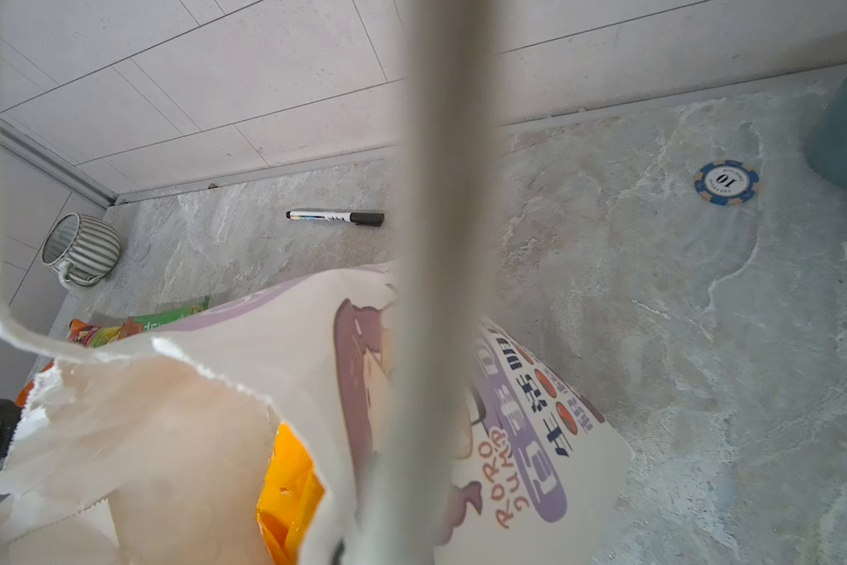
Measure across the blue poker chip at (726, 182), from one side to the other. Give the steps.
Physical size ≈ 3.9 cm
Edge pixels: (726, 159), (726, 205)
Size in the image = 205 - 159 = 46 px
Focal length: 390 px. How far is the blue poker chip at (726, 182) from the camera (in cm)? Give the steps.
Depth = focal length × physical size / size in the image = 390 × 3.9 / 46 = 33.1 cm
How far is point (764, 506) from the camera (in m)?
0.24
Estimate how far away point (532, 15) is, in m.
0.35
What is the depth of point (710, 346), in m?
0.28
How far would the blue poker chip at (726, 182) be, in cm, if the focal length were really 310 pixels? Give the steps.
Depth = focal length × physical size / size in the image = 310 × 3.9 / 46 = 26.3 cm
